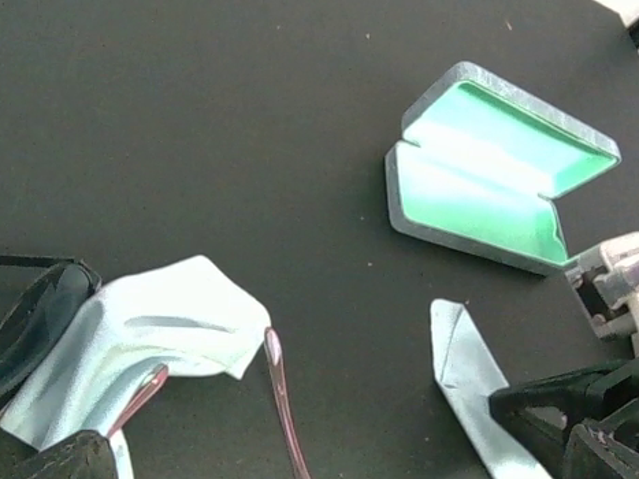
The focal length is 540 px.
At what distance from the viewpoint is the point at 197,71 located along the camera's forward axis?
33.1cm

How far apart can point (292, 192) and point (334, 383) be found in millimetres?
116

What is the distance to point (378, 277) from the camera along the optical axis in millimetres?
328

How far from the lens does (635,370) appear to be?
0.790ft

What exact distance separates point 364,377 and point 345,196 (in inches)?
4.58

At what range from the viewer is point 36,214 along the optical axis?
0.804 feet

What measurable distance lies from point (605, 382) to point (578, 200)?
0.30 m

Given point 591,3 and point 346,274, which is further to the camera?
point 591,3

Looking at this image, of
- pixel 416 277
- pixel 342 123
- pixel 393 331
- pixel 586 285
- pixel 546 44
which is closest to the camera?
pixel 586 285

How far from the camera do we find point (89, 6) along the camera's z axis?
12.34 inches

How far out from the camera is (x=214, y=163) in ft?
1.00

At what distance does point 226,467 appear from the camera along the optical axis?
0.23m

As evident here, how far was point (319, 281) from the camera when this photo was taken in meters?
0.30

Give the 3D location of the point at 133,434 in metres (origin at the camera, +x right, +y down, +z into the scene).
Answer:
(-0.078, 0.081, 0.222)

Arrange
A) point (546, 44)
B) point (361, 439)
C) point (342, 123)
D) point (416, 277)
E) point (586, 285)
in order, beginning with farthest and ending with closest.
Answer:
point (546, 44) → point (342, 123) → point (416, 277) → point (361, 439) → point (586, 285)

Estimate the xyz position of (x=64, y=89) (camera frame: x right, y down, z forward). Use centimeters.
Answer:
(-12.9, -7.6, 28.1)

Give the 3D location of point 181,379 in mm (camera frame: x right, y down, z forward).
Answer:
(-62, 64, 242)

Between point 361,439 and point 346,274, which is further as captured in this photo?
point 346,274

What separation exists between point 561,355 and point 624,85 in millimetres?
463

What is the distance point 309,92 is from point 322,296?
0.492 ft

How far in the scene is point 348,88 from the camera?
15.56 inches

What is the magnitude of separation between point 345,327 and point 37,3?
23.9 centimetres

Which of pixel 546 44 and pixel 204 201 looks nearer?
pixel 204 201
